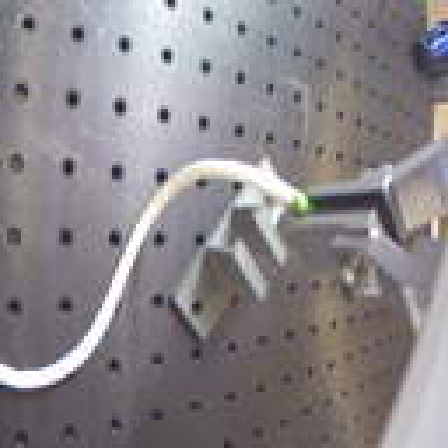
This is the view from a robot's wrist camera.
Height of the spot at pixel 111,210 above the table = 0.0cm
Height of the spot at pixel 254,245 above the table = 1.6cm
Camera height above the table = 17.2cm
